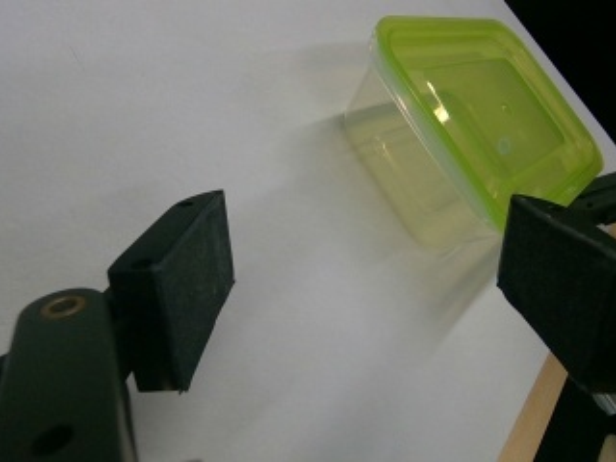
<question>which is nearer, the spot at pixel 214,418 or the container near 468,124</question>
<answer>The nearer to the camera, of the spot at pixel 214,418 and the container near 468,124, is the spot at pixel 214,418.</answer>
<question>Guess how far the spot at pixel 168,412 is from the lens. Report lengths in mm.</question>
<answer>Measured from the camera, the spot at pixel 168,412 is 115 millimeters away.</answer>
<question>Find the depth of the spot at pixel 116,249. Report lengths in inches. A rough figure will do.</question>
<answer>From the viewpoint of this photo, the spot at pixel 116,249 is 5 inches away.</answer>
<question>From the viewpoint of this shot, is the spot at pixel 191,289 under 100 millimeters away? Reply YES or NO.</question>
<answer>YES</answer>
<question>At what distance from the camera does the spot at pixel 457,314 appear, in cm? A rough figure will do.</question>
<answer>From the lens, the spot at pixel 457,314 is about 19 centimeters away.</answer>
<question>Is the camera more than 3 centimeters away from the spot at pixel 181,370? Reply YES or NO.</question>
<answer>YES</answer>
